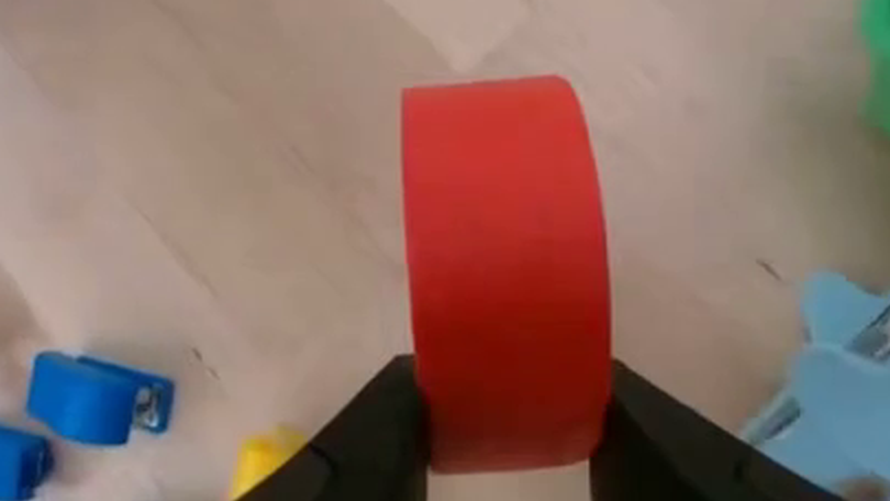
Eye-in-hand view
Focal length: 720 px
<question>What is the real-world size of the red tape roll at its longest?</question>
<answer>0.052m</answer>
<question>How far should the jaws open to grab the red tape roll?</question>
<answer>0.022m</answer>
